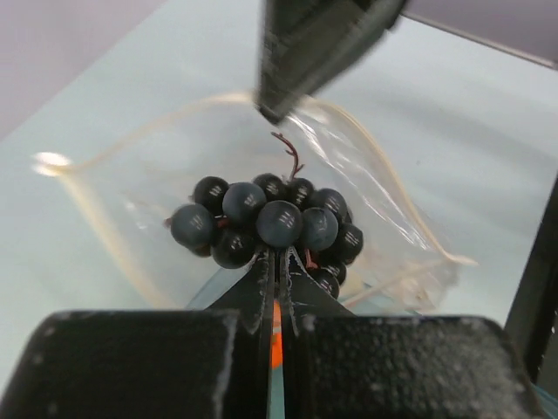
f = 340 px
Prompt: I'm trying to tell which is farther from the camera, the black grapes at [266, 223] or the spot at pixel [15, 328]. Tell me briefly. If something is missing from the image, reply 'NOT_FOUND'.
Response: I think the spot at pixel [15, 328].

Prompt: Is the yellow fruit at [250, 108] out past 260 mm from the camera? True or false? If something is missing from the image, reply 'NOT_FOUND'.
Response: NOT_FOUND

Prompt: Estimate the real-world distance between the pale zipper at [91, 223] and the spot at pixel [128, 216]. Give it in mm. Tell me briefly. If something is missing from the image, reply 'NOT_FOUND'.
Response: About 47 mm.

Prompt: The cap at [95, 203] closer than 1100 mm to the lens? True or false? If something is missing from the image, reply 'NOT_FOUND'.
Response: NOT_FOUND

